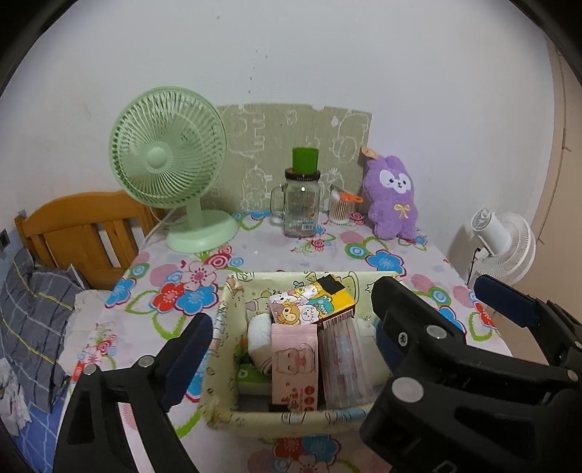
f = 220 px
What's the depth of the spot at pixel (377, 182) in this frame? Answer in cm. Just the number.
48.5
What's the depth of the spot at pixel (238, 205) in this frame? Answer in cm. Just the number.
58.1
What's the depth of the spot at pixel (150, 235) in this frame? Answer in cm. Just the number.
44.1
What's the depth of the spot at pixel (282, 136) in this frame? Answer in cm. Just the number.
48.8
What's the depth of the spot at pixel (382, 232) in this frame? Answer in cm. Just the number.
48.5
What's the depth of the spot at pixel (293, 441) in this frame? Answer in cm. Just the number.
17.0
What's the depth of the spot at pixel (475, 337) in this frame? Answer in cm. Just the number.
26.1
